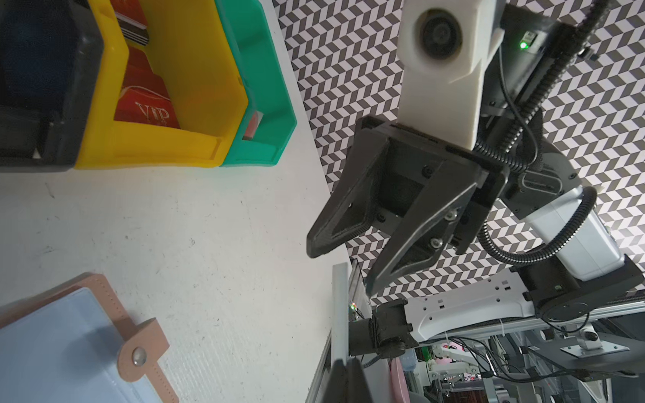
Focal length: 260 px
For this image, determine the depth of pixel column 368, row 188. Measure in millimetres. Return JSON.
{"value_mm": 164}

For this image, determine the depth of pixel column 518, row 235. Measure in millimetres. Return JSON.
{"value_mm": 702}

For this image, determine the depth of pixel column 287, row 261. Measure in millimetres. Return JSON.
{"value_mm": 414}

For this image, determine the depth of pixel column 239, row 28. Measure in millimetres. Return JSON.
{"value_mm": 351}

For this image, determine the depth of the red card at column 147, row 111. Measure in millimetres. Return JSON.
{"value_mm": 223}

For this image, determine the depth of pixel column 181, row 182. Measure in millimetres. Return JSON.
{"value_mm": 256}

